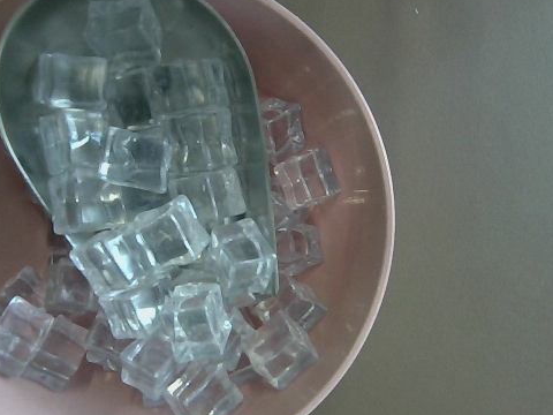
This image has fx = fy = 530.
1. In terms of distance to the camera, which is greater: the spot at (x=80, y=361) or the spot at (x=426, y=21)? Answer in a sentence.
Between the spot at (x=80, y=361) and the spot at (x=426, y=21), the object deeper in the scene is the spot at (x=426, y=21).
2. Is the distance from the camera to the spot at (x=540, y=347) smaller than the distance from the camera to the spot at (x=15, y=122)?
no
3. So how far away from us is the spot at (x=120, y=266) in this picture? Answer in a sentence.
The spot at (x=120, y=266) appears at a camera distance of 208 millimeters.
